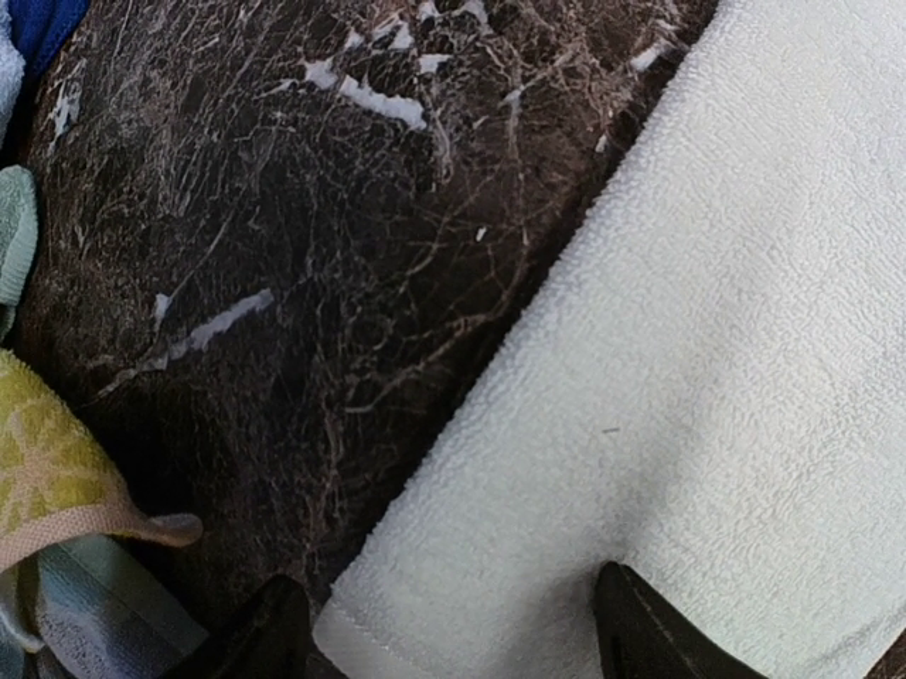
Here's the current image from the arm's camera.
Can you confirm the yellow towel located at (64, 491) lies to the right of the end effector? No.
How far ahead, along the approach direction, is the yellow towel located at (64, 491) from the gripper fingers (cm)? 0.5
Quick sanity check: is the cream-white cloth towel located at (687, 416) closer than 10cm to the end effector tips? Yes.
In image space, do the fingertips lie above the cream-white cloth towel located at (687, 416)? No.
